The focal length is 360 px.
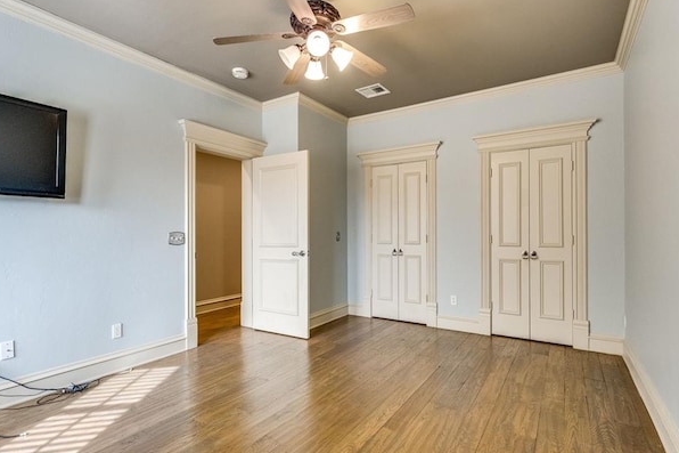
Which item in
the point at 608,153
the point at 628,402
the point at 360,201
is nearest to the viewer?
the point at 628,402

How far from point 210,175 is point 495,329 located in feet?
15.0

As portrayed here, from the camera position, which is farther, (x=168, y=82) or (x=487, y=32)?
(x=168, y=82)

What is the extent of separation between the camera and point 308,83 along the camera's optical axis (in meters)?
3.90

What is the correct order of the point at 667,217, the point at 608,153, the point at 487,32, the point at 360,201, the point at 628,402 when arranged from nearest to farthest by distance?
1. the point at 667,217
2. the point at 628,402
3. the point at 487,32
4. the point at 608,153
5. the point at 360,201

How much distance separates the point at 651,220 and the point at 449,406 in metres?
1.81

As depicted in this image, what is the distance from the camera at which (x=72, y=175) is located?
2.78 metres

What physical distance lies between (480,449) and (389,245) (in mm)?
2996

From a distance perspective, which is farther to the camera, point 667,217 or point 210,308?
point 210,308

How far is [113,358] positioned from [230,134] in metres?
2.48

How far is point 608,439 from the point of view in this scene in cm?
199

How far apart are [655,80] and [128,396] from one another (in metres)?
4.12

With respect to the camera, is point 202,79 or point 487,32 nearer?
point 487,32

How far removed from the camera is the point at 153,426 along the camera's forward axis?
2166 millimetres

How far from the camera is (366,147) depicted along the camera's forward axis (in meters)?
4.97

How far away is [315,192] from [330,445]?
9.88 ft

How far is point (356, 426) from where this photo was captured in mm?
2150

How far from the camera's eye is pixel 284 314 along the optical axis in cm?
406

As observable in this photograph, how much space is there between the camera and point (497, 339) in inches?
151

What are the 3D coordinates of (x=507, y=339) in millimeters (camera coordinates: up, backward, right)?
(-1227, -3842, 1827)

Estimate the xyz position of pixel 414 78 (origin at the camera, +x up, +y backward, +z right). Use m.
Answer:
(1.54, -3.72, 0.78)

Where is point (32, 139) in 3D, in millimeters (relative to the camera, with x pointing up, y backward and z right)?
(594, -2456, -2109)

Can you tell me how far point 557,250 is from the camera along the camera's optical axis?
3652 millimetres
